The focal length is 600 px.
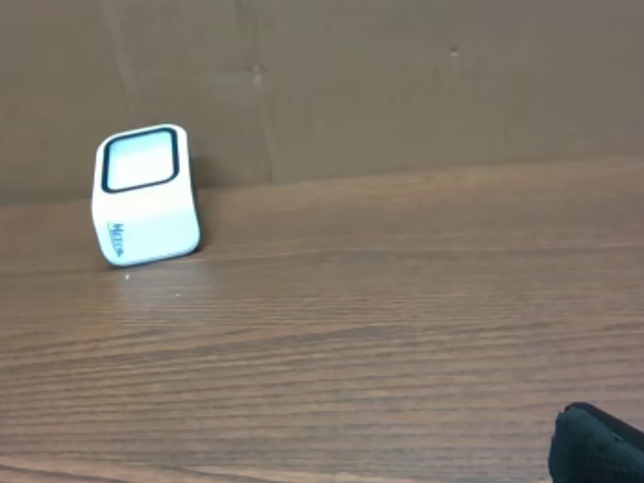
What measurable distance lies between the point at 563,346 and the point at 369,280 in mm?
144

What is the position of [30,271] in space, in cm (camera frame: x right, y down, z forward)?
(-27.8, 2.8, 55.0)

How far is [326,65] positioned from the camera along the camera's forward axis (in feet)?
1.930

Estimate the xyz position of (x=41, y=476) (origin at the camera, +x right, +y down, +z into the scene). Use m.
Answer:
(-0.159, 0.133, 0.332)

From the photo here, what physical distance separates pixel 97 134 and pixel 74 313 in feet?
0.866

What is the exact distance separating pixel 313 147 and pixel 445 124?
135 mm

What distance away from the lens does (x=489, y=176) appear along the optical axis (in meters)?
0.593

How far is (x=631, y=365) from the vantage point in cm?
35.6

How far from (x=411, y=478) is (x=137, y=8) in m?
0.502

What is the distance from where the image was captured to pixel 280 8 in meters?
0.565

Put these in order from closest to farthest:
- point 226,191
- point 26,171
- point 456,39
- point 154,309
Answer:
point 154,309 → point 456,39 → point 226,191 → point 26,171

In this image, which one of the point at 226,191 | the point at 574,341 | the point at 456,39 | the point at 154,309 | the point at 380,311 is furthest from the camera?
the point at 226,191

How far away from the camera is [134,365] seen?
40.8 centimetres

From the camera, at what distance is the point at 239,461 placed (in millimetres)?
327

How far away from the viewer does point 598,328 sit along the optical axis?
1.266 feet

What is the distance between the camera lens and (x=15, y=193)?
2.352 ft

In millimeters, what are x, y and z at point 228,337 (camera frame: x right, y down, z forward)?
(-66, 67, 423)

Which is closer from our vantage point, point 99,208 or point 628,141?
point 99,208

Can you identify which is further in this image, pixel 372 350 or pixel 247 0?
pixel 247 0

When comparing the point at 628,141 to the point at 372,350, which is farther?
the point at 628,141

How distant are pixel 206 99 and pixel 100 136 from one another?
0.454ft

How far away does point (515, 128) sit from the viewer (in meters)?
0.597

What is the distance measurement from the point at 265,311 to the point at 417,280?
0.115 meters
